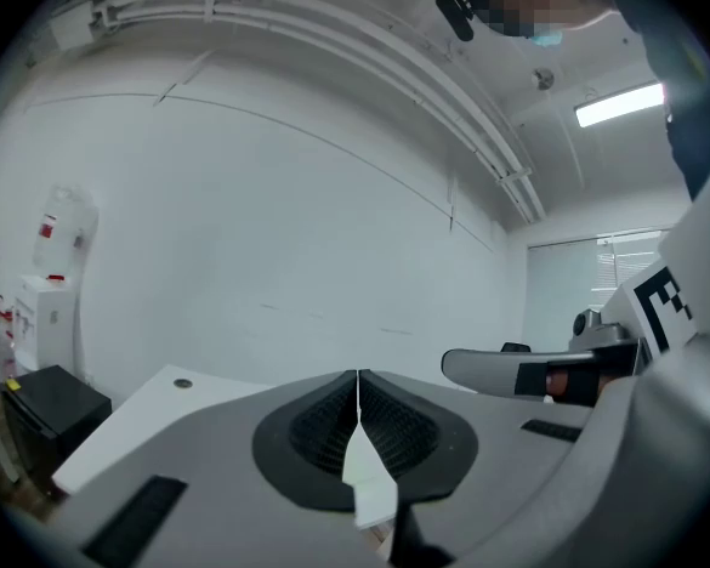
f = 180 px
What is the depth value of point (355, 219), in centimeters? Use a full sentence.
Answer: The camera sees point (355, 219) at a depth of 102.6 cm.
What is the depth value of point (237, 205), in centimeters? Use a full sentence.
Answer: The camera sees point (237, 205) at a depth of 76.6 cm.
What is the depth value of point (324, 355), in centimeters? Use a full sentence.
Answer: The camera sees point (324, 355) at a depth of 93.9 cm.
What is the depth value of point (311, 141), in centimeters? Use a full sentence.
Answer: The camera sees point (311, 141) at a depth of 91.6 cm.
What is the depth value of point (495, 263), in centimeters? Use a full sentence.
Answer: The camera sees point (495, 263) at a depth of 170.2 cm.
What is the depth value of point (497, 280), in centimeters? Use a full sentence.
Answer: The camera sees point (497, 280) at a depth of 171.1 cm.
